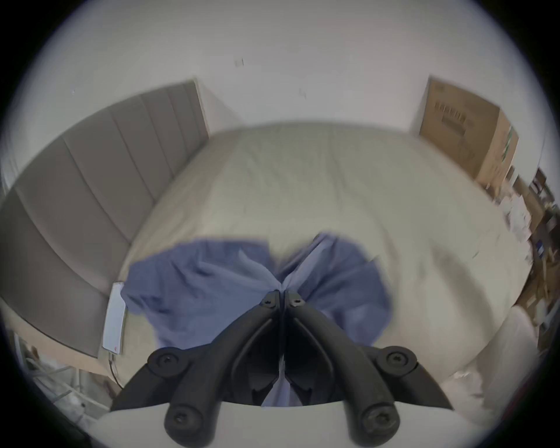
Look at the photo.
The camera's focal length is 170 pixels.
please estimate depth for pixel <365, 165>
[centimeters] No need to be exact. Return JSON.
=> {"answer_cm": 50}
What is the depth value of pixel <249, 283>, in centimeters? No need to be exact. Return JSON.
=> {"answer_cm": 25}
From this vantage point, how far off is pixel <277, 83>, in centimeters? No need to be exact. Return JSON.
=> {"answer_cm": 69}
what depth is pixel <389, 221> at
[centimeters] No need to be exact. Return JSON.
=> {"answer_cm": 33}
Depth to pixel <269, 257>, please. [centimeters] No need to be exact. Return JSON.
=> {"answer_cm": 29}
